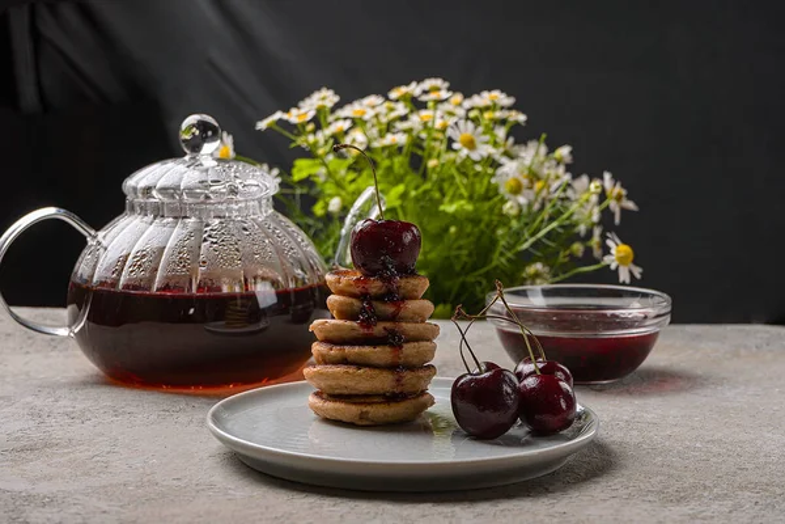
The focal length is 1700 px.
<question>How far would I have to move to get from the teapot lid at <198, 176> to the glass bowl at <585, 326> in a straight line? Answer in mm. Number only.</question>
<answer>223</answer>
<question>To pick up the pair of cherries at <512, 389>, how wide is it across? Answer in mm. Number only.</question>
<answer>50</answer>
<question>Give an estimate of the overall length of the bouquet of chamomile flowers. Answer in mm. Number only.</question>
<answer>295</answer>
